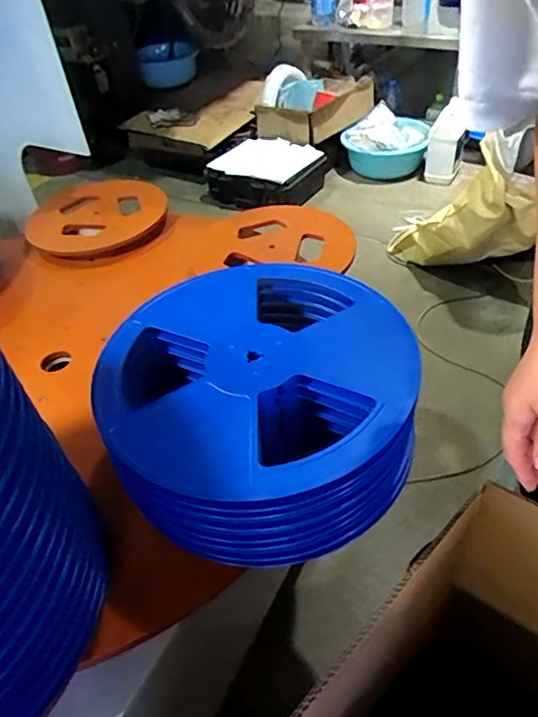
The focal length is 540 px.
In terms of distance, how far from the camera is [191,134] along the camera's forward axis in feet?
7.93

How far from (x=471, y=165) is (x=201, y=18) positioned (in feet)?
4.39

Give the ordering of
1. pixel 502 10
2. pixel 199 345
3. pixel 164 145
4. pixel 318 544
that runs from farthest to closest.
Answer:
pixel 164 145, pixel 199 345, pixel 318 544, pixel 502 10

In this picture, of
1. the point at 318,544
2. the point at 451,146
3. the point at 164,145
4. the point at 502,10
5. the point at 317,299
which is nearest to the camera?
the point at 502,10

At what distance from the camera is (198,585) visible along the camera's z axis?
54.0cm

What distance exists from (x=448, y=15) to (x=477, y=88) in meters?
2.61

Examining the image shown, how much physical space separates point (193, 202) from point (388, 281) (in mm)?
946

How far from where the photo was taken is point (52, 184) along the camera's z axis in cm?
262.4

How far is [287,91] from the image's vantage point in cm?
228.5

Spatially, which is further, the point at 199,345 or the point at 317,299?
the point at 317,299

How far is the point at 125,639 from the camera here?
50.9 centimetres

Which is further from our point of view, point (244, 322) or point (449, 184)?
point (449, 184)

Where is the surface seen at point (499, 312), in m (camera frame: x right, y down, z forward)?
(0.663, -0.134, 1.563)

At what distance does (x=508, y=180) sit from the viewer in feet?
4.22

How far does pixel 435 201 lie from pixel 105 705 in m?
2.02

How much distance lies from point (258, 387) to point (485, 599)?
410mm

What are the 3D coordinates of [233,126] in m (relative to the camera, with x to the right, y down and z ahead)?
(-0.158, -1.039, 2.430)

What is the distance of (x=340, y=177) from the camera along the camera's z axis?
221.4 centimetres

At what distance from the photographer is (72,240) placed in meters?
1.01

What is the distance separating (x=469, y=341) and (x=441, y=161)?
94.2 centimetres

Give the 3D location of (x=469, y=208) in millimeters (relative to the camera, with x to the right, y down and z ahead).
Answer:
(538, -403, 1456)

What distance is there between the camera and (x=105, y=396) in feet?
1.77

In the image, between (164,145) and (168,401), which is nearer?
(168,401)
